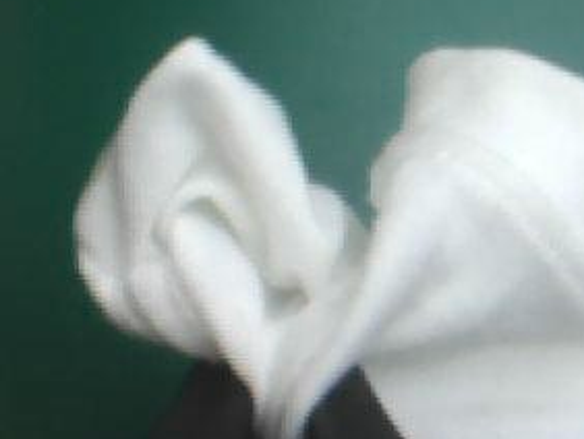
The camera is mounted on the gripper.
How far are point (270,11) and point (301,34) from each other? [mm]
About 14 mm.
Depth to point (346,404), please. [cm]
Approximately 10 cm.
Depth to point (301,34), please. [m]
Maybe 0.36 m.
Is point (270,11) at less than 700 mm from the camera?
yes
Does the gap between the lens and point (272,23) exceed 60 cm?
no
